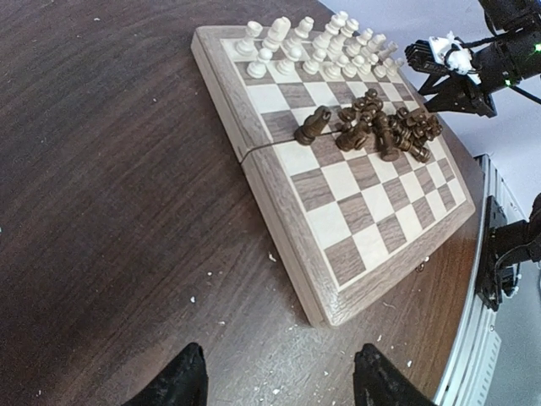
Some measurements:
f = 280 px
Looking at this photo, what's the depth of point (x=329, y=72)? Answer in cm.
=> ~26.8cm
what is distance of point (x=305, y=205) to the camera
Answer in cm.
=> ~20.8cm
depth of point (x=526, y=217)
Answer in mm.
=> ~498mm
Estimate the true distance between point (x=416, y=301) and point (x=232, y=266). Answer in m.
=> ~0.196m
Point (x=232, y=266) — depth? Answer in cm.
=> ~19.8cm
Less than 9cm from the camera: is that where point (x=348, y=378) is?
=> No
